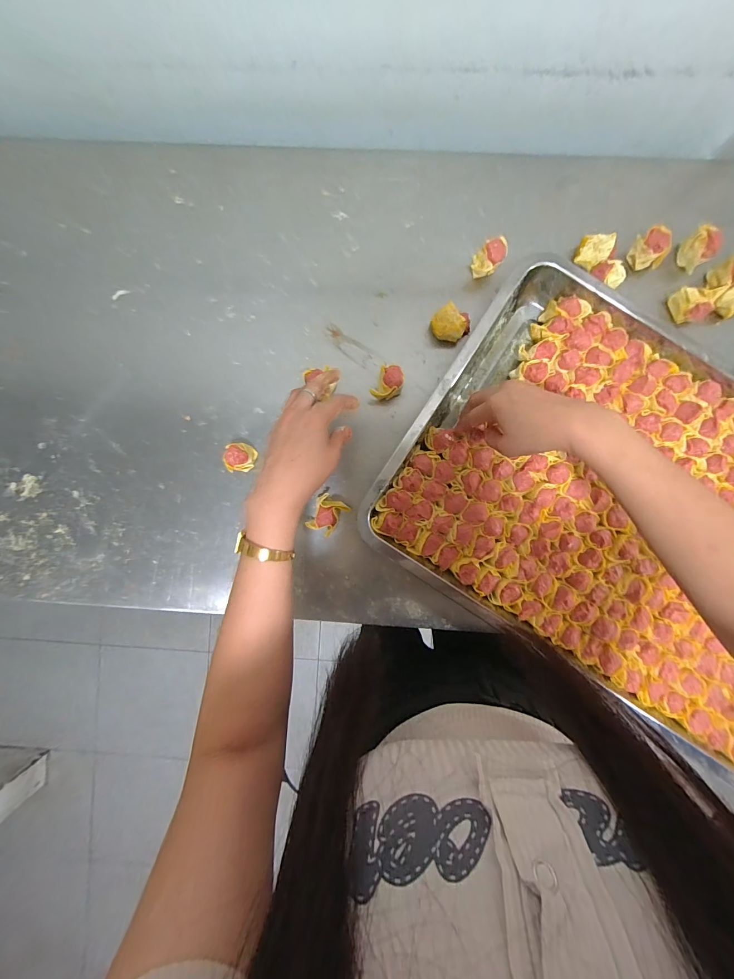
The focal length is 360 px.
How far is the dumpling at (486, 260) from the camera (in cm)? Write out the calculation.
Edge pixels: (506, 238), (471, 277)
True span ≈ 6.3 cm
Apparent span = √((506 - 471)² + (277 - 238)²) = 52 px
Depth = focal length · true span / apparent span = 360 · 6.3 / 52 = 43.6 cm
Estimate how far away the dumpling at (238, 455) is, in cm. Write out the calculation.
Edge pixels: (222, 457), (258, 457)
True span ≈ 4.4 cm
Apparent span = 258 - 222 = 36 px
Depth = focal length · true span / apparent span = 360 · 4.4 / 36 = 44.0 cm
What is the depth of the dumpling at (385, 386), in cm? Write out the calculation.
Edge pixels: (397, 365), (379, 402)
True span ≈ 5.1 cm
Apparent span = √((397 - 379)² + (402 - 365)²) = 41 px
Depth = focal length · true span / apparent span = 360 · 5.1 / 41 = 44.8 cm
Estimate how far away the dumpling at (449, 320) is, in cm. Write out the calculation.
Edge pixels: (462, 311), (437, 341)
True span ≈ 4.8 cm
Apparent span = √((462 - 437)² + (341 - 311)²) = 39 px
Depth = focal length · true span / apparent span = 360 · 4.8 / 39 = 44.3 cm
